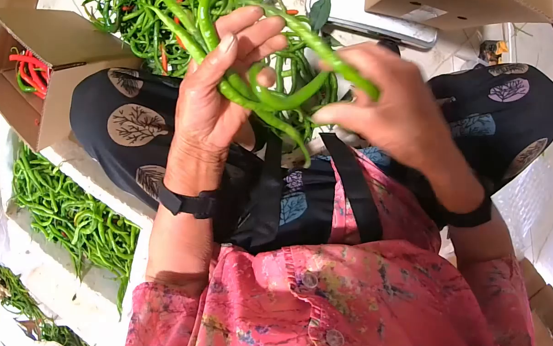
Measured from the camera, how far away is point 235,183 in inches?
13.69

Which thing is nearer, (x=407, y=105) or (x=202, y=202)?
(x=407, y=105)

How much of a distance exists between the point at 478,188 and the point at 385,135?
0.12 m

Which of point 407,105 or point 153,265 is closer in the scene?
point 407,105

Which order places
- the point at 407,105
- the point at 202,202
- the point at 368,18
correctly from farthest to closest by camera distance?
the point at 368,18 → the point at 202,202 → the point at 407,105

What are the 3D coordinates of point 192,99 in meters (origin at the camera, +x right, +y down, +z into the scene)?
(-0.074, -0.064, 0.233)

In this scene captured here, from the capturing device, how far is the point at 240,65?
0.26 metres

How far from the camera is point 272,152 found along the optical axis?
454 mm

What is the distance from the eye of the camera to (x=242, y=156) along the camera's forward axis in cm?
41.2

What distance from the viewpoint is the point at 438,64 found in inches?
22.83

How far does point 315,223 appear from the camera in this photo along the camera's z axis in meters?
0.35

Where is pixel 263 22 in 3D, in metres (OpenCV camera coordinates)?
(-0.010, -0.127, 0.214)

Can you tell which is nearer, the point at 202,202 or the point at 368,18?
the point at 202,202

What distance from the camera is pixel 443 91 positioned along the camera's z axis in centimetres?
36.4

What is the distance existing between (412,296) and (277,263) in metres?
0.13

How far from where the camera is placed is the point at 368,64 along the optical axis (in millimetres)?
207

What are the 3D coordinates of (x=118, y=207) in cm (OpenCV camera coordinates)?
(-34.0, 8.2, 53.9)

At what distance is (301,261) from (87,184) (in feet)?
1.71

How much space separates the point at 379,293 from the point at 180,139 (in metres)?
0.23

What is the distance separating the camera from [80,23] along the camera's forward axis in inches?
22.74

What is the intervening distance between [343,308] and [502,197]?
63.5 cm

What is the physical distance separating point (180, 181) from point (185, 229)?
0.06m

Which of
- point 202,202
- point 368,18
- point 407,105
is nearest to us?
point 407,105
